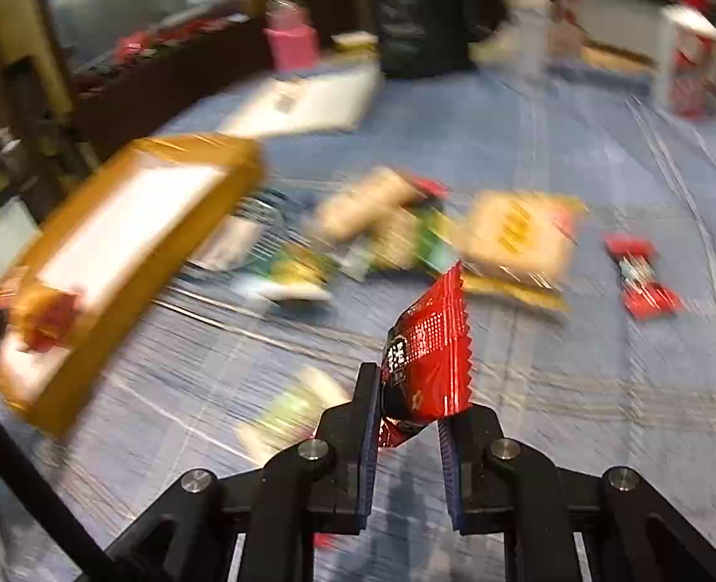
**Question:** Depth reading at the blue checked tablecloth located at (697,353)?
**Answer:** 16.2cm

